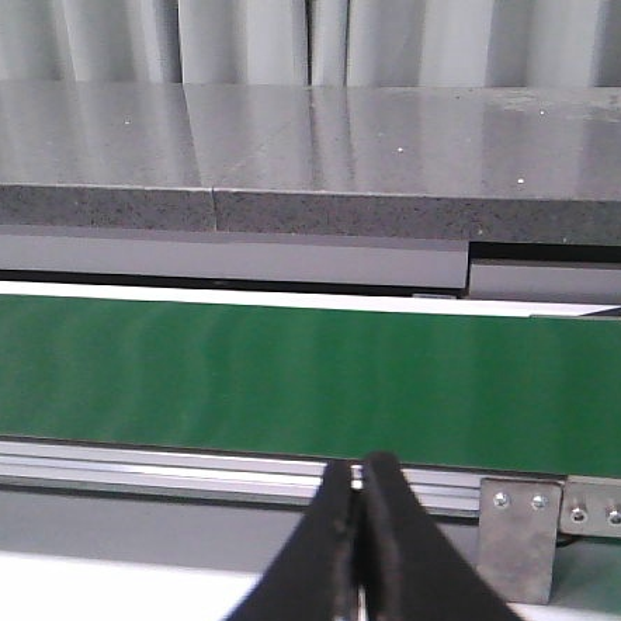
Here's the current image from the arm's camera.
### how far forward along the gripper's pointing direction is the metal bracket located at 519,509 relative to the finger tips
around 154 millimetres

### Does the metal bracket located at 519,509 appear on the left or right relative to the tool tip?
right

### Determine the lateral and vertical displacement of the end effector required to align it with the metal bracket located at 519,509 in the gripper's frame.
67 millimetres right, then 110 millimetres down

